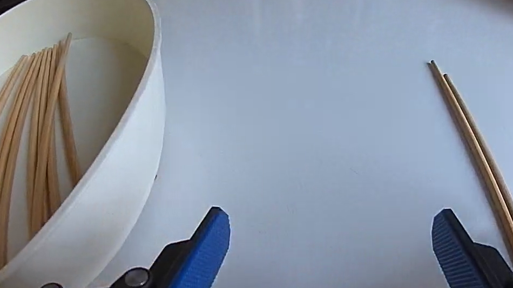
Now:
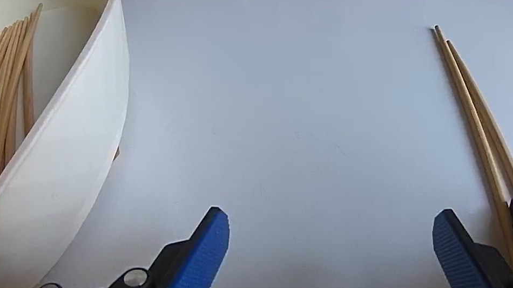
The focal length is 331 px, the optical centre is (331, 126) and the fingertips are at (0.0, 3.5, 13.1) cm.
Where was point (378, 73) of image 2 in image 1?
[384, 105]
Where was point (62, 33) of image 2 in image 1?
[94, 61]
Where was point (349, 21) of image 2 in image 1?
[358, 57]
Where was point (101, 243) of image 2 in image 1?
[139, 257]
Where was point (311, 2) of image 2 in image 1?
[323, 39]
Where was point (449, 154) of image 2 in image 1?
[450, 176]
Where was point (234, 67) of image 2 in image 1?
[256, 99]
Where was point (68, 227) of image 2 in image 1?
[114, 242]
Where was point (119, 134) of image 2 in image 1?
[158, 158]
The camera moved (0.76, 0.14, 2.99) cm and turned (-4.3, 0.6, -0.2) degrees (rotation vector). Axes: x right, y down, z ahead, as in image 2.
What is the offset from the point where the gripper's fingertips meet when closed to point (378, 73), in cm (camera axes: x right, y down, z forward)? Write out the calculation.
Match in image 1: (384, 105)
Lens distortion: small
Corrected for the turn = (384, 105) rotated by (4.3, -0.6, 0.2) degrees = (381, 80)
Parallax in y = 80 - 73 = 7 px, too small to triangulate
Depth ≈ 23.3 cm
Right of the camera = (x - centre x) × depth / focal length = (378 - 331) × 23.3 / 331 = 3.3 cm
Down from the camera = (y - centre y) × depth / focal length = (73 - 126) × 23.3 / 331 = -3.7 cm
Offset = (right, down, depth) - fingertips = (3.3, -3.7, 23.3) - (0.0, 3.5, 13.1) = (3.3, -7.2, 10.2) cm
Would the fingertips close on that exact spot? no
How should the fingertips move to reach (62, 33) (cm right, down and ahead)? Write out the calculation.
Match in image 1: (94, 61)
Lens distortion: too large to triangulate
Depth ≈ 19.2 cm
Right of the camera ≈ -21.5 cm
Down from the camera ≈ -7.5 cm
Offset = (right, down, depth) - fingertips = (-21.5, -7.5, 19.2) - (0.0, 3.5, 13.1) = (-21.5, -11.0, 6.1) cm
Would the fingertips close on that exact spot? no
